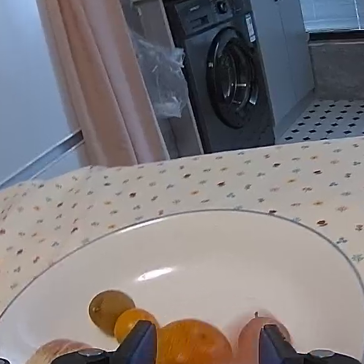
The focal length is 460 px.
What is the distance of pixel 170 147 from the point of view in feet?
5.358

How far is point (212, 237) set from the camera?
0.285 meters

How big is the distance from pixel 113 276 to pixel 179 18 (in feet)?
4.748

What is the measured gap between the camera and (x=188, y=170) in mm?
461

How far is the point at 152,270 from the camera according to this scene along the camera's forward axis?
28.9 centimetres

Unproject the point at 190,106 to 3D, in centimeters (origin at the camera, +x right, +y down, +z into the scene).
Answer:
(3.0, -27.5, 165.5)

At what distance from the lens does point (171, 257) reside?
0.290 metres

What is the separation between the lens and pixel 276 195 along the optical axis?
0.374 m

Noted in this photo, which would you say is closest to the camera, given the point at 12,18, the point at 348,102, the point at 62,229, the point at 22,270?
the point at 22,270

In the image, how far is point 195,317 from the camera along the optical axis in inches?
10.10

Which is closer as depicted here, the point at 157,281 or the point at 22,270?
the point at 157,281

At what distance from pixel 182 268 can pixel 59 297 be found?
3.17 inches

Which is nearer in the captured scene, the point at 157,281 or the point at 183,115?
the point at 157,281

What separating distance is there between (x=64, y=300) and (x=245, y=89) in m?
1.789

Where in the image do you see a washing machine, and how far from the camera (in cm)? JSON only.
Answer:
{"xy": [233, 77], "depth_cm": 187.8}

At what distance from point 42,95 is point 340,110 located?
6.004ft

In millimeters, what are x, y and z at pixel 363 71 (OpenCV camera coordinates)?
(1041, -659, 2461)

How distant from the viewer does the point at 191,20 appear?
162.7 cm
